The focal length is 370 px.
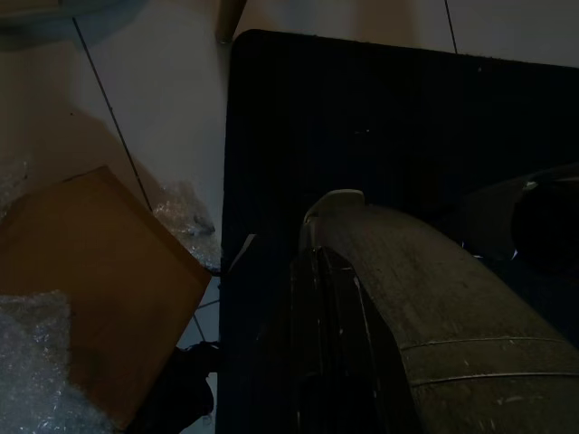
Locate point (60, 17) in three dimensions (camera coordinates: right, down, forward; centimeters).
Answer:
(-33.8, -28.4, 54.1)

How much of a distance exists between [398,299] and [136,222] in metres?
0.465

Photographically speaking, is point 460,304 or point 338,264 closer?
point 338,264

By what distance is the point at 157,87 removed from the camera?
1.939 ft

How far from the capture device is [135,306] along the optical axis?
1.471 feet

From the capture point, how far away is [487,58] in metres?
0.715

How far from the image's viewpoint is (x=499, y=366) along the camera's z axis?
3.80 inches

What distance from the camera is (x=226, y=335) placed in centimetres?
68.2

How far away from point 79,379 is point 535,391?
1.297ft

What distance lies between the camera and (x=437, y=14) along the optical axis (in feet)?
2.287

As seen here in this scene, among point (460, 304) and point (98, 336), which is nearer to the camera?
point (460, 304)

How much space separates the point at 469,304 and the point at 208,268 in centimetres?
55.6

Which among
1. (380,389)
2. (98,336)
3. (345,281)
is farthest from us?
(98,336)

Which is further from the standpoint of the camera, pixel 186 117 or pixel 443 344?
pixel 186 117

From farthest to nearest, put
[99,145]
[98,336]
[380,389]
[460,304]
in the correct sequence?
[99,145] → [98,336] → [460,304] → [380,389]

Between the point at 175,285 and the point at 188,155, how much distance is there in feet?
0.726

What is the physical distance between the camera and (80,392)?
352 mm

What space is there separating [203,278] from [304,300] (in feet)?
1.631

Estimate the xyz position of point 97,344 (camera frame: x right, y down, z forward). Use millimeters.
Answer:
(-206, 138, 389)

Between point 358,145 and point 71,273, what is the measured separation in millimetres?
486

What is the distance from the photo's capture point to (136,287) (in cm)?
46.2

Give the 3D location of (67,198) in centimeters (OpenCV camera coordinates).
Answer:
(-27.4, -1.8, 45.0)

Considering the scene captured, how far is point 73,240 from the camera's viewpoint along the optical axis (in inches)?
16.85
